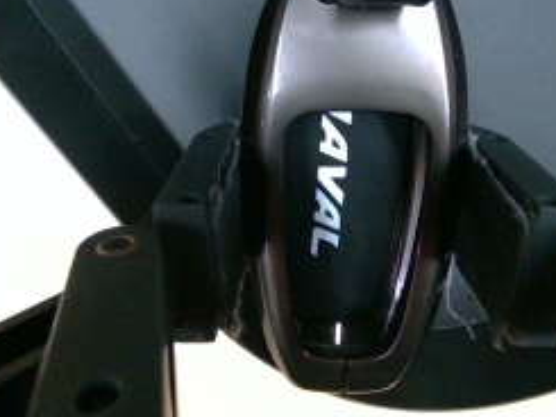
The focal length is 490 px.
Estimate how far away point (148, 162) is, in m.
0.123
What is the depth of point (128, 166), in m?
0.113
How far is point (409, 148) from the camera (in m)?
0.084
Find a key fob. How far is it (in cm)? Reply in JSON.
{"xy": [355, 103], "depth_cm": 8.0}
